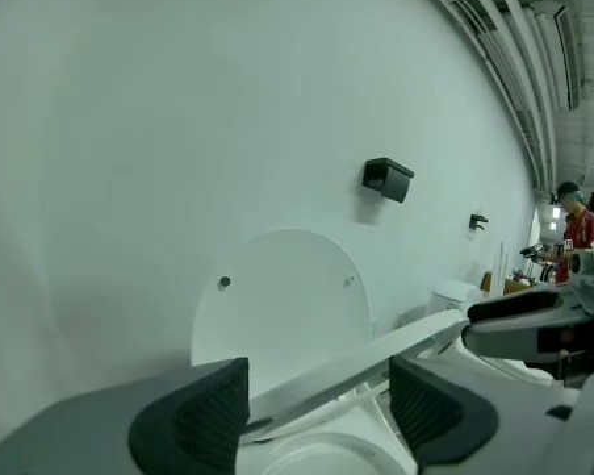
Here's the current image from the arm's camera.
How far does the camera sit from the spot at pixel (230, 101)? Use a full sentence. Along the camera's viewing axis, the spot at pixel (230, 101) is 0.500 meters out.
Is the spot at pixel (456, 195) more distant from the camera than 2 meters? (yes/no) no
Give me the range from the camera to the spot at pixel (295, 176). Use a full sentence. The range from the camera to the spot at pixel (295, 176) is 0.615 meters.
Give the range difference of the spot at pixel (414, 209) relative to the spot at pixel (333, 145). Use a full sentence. Along the optical axis, the spot at pixel (414, 209) is offset behind the spot at pixel (333, 145) by 0.219 meters.
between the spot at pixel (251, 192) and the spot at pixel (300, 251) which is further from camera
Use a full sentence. Of the spot at pixel (251, 192) and the spot at pixel (300, 251), the one farther from the camera is the spot at pixel (251, 192).
